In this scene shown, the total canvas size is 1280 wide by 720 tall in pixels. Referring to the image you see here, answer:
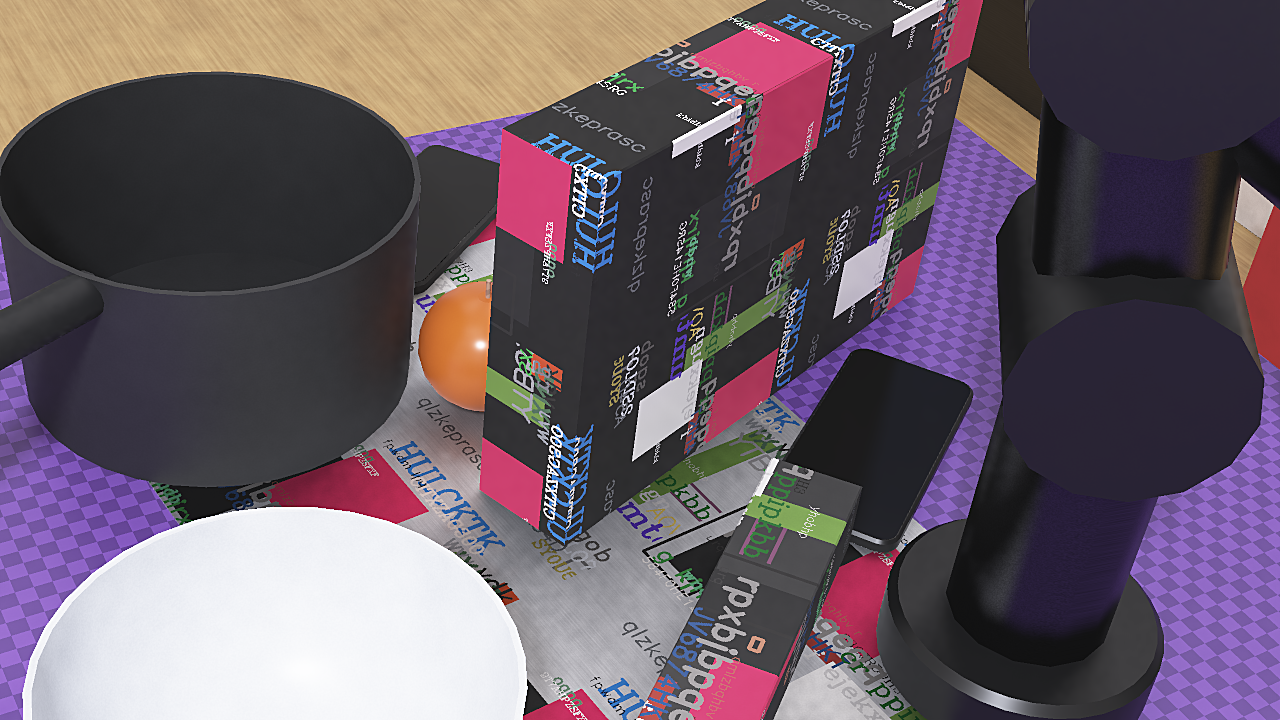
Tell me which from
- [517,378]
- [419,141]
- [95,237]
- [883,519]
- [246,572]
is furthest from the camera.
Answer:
[419,141]

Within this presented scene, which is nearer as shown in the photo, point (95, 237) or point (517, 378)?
point (517, 378)

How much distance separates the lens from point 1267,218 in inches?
101.57

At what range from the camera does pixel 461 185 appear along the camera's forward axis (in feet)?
3.514

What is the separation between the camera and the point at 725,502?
0.883 meters

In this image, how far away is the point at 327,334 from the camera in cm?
82.6

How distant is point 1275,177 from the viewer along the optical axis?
24.73 inches

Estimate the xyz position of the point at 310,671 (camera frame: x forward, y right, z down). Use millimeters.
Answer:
(749, -138, 130)

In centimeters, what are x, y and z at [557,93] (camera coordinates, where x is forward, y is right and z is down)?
(273.3, -12.6, -40.7)

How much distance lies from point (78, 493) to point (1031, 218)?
0.457m

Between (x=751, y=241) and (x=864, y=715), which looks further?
(x=751, y=241)

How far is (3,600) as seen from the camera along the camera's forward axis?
0.785 meters

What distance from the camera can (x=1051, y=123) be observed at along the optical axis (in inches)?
25.14

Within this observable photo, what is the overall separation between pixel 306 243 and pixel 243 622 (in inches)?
11.90

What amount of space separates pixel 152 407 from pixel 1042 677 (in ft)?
1.366

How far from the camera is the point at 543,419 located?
814 mm

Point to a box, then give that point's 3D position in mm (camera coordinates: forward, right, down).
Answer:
(705, 238), at (813, 30, -55)

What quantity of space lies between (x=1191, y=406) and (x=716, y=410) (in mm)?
299
